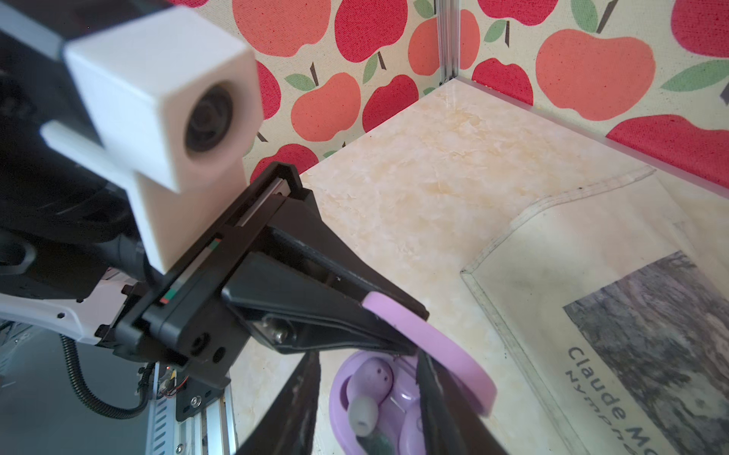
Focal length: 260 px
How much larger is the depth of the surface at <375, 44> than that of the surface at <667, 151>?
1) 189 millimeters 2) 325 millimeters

1

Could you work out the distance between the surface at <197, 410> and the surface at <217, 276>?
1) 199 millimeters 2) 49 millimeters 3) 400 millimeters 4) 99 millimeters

3

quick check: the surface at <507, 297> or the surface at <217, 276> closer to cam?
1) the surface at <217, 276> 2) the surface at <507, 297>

1

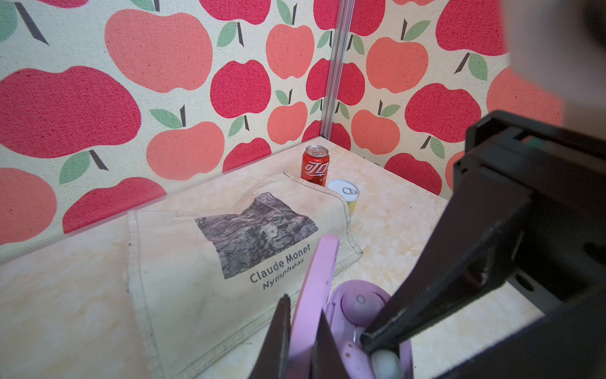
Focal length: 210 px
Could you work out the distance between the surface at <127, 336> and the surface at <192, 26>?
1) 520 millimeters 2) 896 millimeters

1

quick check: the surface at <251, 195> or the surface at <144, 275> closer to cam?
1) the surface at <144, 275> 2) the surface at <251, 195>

1

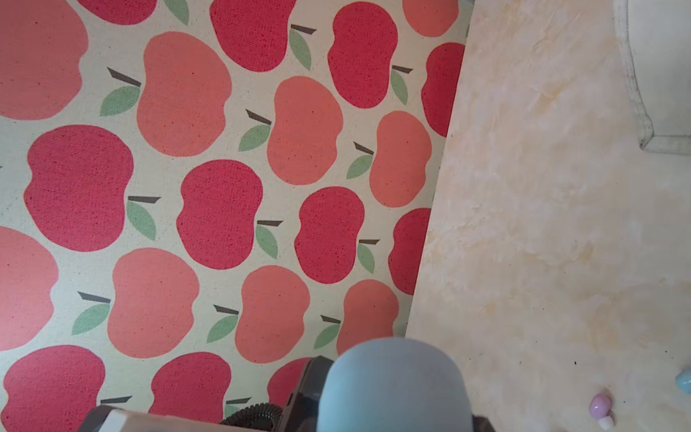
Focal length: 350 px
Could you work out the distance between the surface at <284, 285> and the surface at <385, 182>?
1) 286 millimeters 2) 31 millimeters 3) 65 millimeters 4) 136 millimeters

1

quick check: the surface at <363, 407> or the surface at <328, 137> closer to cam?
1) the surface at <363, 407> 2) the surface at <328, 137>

1

